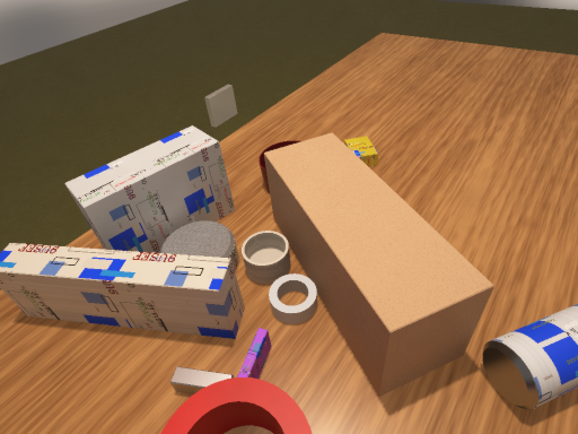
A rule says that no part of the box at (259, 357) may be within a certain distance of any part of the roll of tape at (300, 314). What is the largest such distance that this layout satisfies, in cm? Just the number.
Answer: 2.8
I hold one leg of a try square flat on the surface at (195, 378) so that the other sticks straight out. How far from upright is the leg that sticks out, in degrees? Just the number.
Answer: 0
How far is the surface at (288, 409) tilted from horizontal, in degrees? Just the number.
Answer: 0
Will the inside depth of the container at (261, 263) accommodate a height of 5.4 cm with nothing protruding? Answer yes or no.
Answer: no
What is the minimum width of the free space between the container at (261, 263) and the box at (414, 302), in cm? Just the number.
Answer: 0.8
